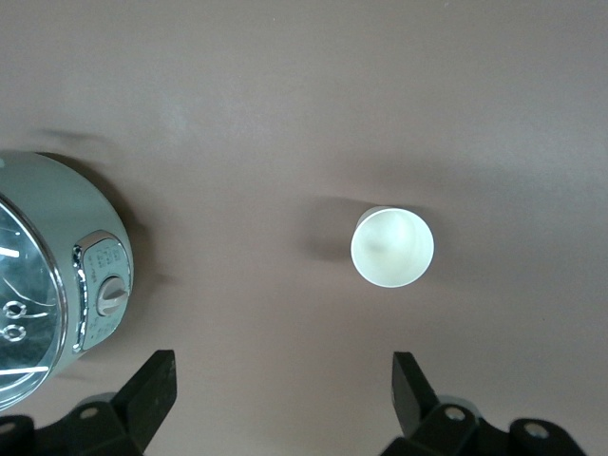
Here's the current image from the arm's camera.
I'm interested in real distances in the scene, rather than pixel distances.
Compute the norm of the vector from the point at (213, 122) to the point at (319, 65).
approx. 0.130 meters
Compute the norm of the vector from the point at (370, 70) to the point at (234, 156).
approx. 0.174 meters
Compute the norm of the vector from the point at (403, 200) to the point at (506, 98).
approx. 0.150 meters
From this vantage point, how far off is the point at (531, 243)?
approx. 0.420 meters
